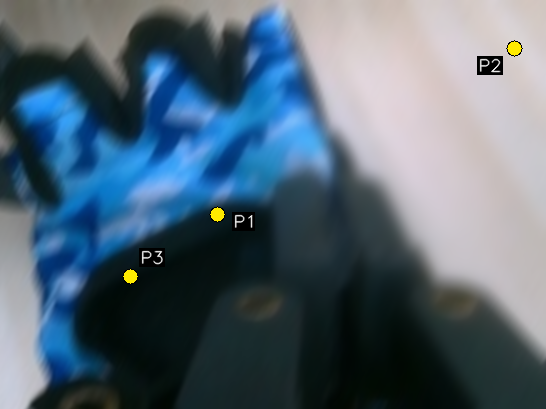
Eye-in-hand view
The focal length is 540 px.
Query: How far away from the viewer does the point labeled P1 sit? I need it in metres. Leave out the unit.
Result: 0.097
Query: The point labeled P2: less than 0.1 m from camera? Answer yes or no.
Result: No
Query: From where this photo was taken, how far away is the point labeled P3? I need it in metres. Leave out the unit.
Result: 0.099
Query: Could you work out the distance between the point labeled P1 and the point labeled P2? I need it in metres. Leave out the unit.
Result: 0.162
